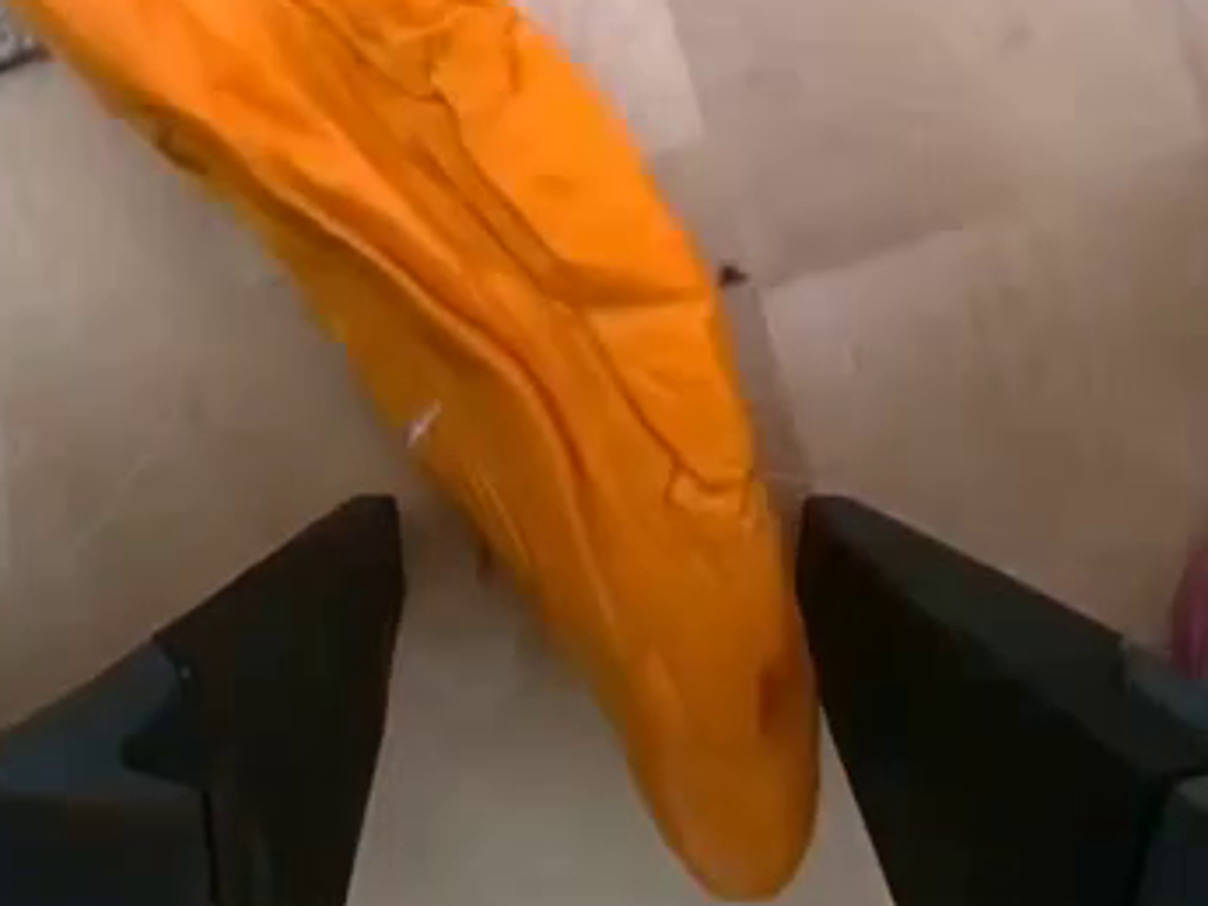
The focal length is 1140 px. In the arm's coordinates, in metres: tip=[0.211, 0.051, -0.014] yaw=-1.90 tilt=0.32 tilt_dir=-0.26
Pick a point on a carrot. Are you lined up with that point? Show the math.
Carrot: pixel (442, 323)
Where the gripper would land: (622, 547)
Error right in the image ~ -0.015 m
Error up in the image ~ 0.022 m
Image right, in the arm's axes = (cos(yaw), sin(yaw)) = (cos(-1.90), sin(-1.90)) = (-0.323, -0.946)
Image up, in the arm's axes = (-sin(yaw), cos(yaw)) = (0.946, -0.323)
Move = error right * image right + error up * image up = -0.015 * (-0.323, -0.946) + 0.022 * (0.946, -0.323) = (0.026, 0.007) m
Target = tip + move = (0.211, 0.051) + (0.026, 0.007) = (0.237, 0.058) m
Distance to move = sqrt(0.026**2 + 0.007**2) = 0.027 m
Lined up (within 0.02 m)? 0.027 >= 0.02, so no
